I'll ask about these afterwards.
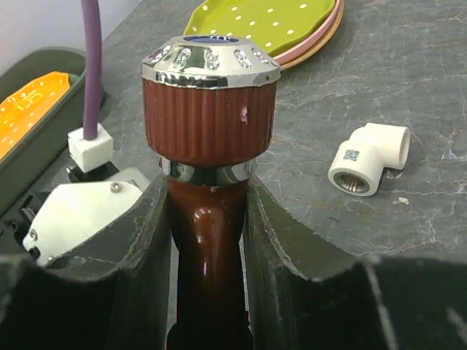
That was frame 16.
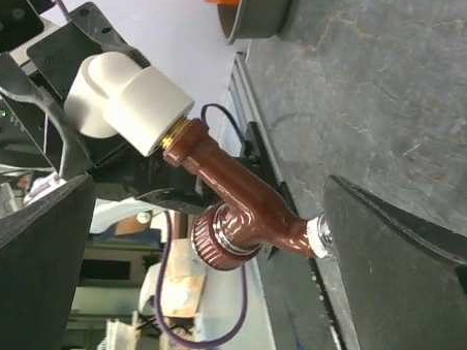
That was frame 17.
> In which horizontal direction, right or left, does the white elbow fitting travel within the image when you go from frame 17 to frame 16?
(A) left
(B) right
B
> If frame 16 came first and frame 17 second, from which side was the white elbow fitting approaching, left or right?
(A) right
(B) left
A
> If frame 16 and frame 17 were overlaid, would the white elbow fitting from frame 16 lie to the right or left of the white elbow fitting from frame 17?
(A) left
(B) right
B
